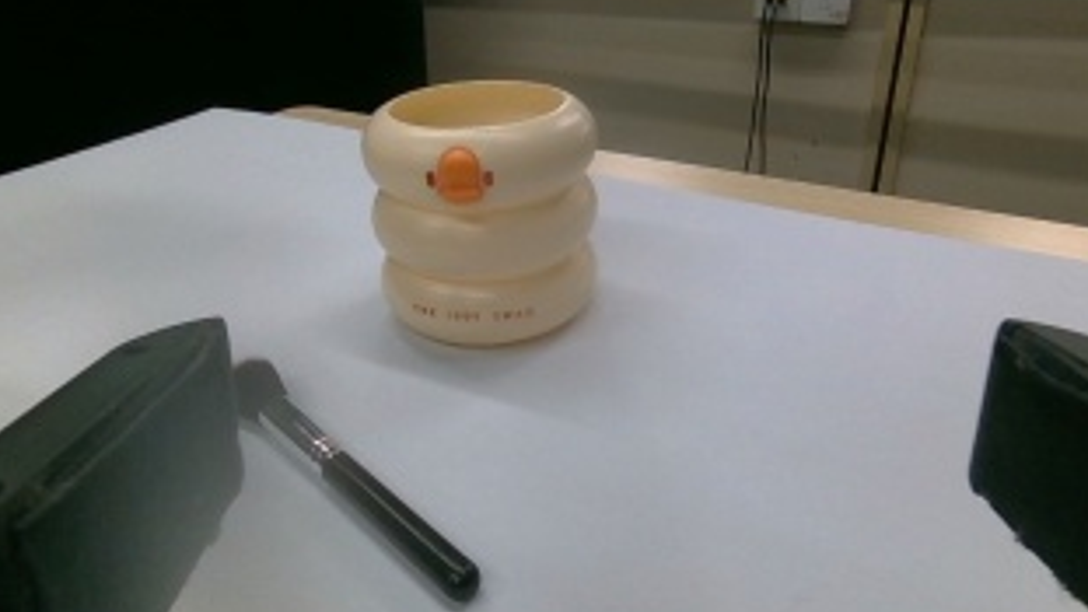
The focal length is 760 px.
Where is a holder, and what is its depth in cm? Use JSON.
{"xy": [481, 204], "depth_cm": 29.9}
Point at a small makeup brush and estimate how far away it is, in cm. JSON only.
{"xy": [355, 480], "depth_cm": 25.4}
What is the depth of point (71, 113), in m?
0.896
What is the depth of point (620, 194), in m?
0.495
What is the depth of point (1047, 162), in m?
1.346
